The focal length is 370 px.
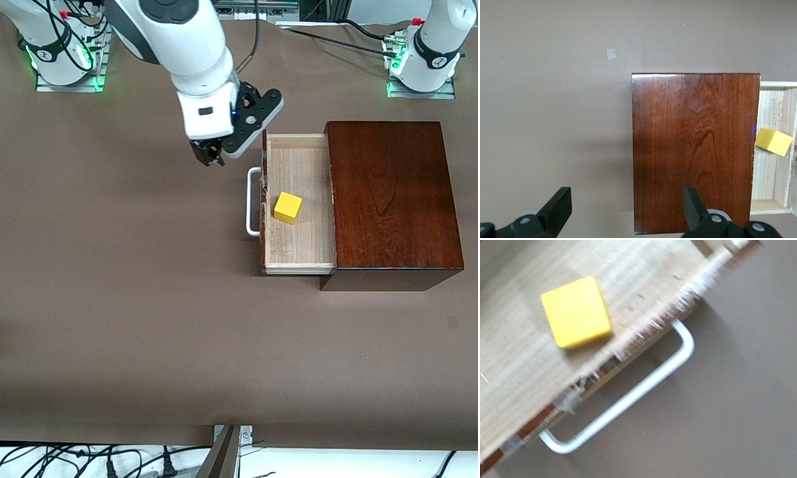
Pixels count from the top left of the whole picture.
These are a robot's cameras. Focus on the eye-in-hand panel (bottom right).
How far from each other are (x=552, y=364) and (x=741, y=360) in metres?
0.24

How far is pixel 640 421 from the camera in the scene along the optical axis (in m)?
0.47

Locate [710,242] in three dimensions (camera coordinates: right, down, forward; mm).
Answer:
(64, -106, 350)

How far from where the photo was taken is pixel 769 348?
471 millimetres

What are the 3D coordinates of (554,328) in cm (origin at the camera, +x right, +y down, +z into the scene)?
(-7.3, -2.6, 31.5)

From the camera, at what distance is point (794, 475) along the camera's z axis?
46.5 centimetres

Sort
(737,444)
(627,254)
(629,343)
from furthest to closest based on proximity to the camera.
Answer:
(737,444), (627,254), (629,343)

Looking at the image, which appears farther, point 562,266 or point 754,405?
point 754,405

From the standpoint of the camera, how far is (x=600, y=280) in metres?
0.36

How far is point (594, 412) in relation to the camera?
1.568 ft

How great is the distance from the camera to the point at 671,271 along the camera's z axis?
0.36 m

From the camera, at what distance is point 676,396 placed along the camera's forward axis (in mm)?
475

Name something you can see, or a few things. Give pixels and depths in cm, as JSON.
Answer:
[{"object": "yellow block", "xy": [575, 312], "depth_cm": 31.4}, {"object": "handle", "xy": [623, 401], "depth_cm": 33.2}, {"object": "drawer", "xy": [516, 366], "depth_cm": 36.4}]

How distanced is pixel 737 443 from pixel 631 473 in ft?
0.45

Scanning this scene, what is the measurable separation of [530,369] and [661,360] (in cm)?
17.7

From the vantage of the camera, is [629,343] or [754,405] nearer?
[629,343]

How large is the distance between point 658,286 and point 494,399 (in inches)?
7.92

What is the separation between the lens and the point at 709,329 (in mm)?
475
